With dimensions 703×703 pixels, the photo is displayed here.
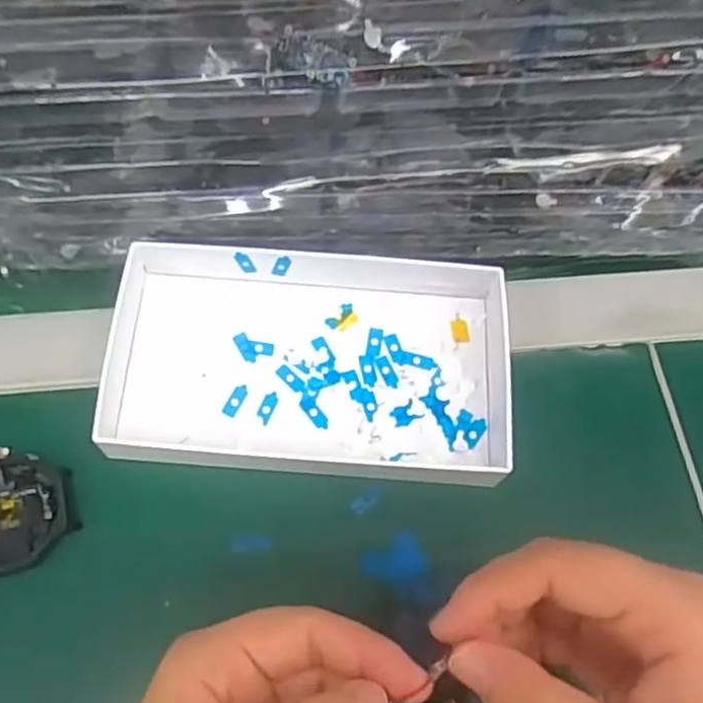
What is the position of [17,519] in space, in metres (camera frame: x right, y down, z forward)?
(-0.142, 0.072, 0.293)

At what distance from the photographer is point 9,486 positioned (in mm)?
295

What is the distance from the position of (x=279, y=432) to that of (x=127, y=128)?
0.480 ft

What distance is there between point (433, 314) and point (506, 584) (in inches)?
6.45

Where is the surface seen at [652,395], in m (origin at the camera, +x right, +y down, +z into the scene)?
(0.142, 0.021, 0.342)

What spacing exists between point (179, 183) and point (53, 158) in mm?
53

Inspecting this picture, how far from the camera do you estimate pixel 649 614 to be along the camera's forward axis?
0.195m

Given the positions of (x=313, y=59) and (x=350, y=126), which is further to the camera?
(x=350, y=126)

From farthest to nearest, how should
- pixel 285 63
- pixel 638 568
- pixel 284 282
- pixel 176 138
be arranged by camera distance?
pixel 284 282, pixel 176 138, pixel 285 63, pixel 638 568

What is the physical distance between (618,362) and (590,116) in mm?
115

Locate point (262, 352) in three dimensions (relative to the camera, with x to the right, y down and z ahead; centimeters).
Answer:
(-4.2, 0.1, 33.4)

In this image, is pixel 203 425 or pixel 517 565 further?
pixel 203 425

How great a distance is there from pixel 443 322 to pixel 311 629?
0.171 m

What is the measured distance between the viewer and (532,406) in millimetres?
333

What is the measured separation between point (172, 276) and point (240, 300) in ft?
0.117

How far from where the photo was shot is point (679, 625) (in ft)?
0.633

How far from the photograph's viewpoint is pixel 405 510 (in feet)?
1.012

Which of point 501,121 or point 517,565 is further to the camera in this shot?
point 501,121

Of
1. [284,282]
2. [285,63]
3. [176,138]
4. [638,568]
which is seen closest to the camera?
[638,568]

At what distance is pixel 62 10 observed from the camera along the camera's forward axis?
0.248 metres

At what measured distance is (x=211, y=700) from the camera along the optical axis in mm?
204

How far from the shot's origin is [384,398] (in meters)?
0.328

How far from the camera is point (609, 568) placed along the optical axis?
8.06 inches
